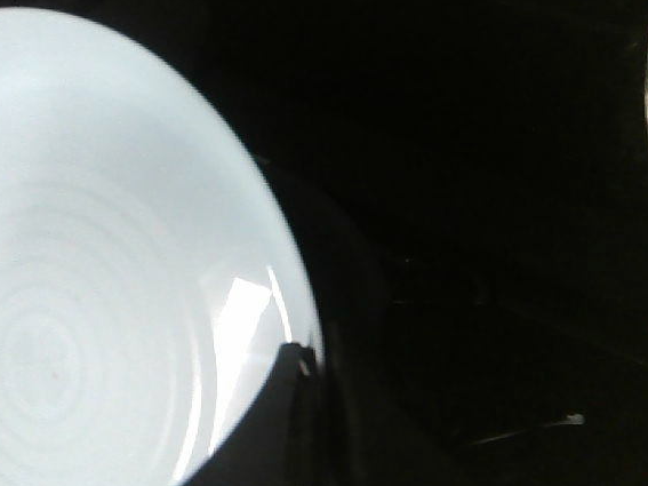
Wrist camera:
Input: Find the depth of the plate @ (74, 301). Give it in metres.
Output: The camera is 0.148 metres from the plate @ (74, 301).
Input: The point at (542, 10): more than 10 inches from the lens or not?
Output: no
